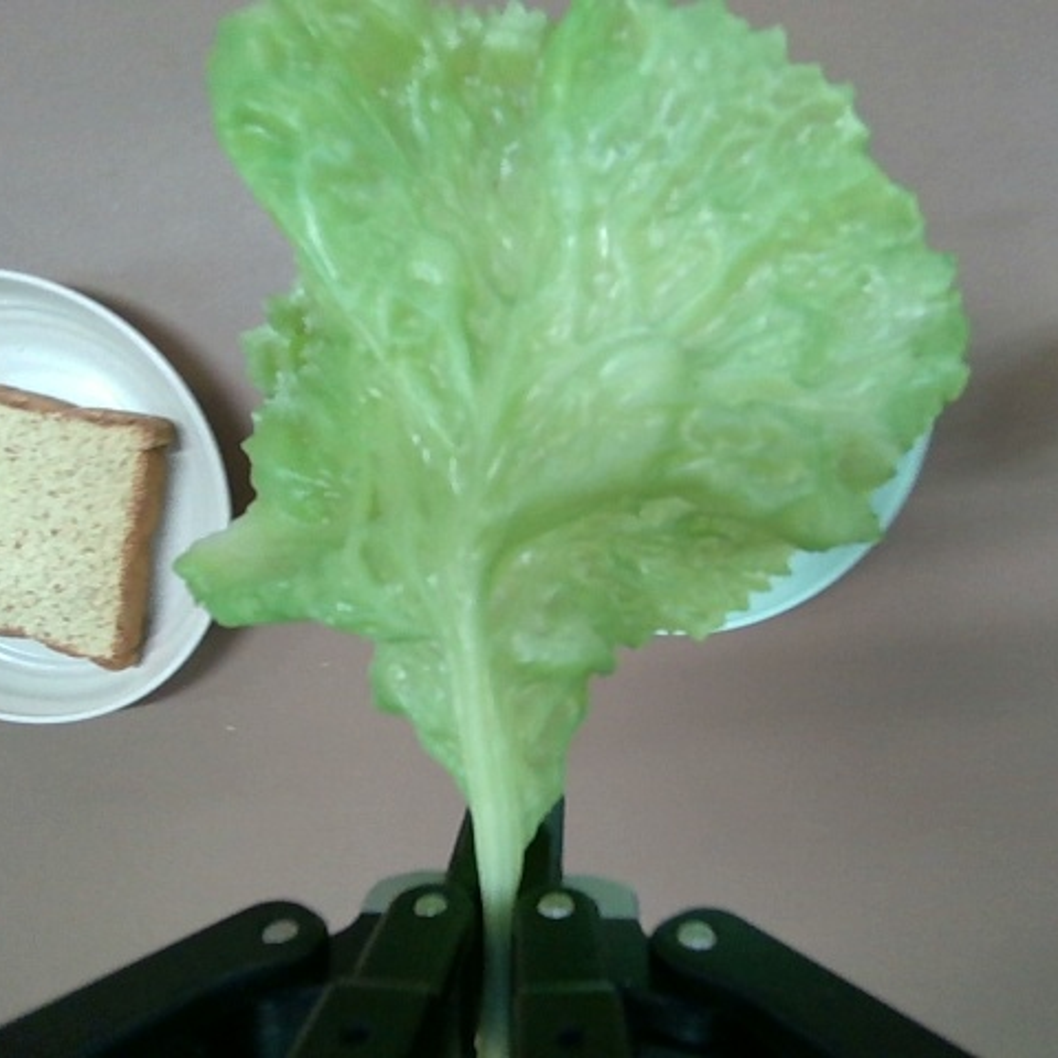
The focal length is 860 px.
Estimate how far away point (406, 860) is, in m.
0.419
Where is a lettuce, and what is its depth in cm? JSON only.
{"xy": [618, 331], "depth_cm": 11.5}
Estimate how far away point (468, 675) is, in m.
0.124
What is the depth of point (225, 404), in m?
0.375
